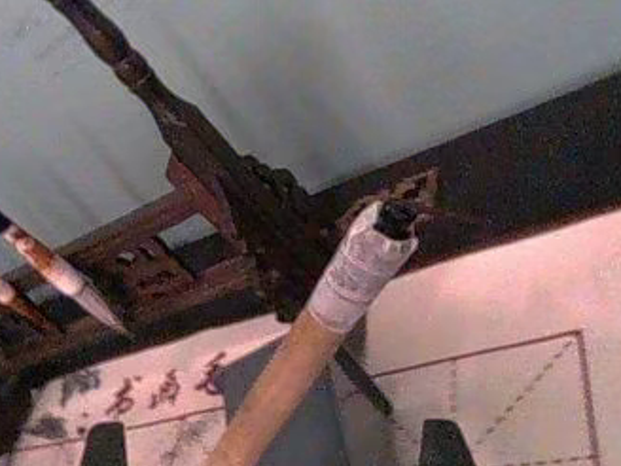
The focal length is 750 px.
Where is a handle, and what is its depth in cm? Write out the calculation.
Location: (301, 358)
Endpoints: (248, 393), (288, 420)
Span in pixels = sqrt((288 - 248)^2 + (420 - 393)^2) = 48 px
Actual span: about 1.3 cm
Depth = focal length * actual span / span in pixels = 750 * 1.3 / 48 = 20.3 cm
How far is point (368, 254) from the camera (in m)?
0.171
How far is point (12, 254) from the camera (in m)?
0.576
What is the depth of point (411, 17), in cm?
36.5
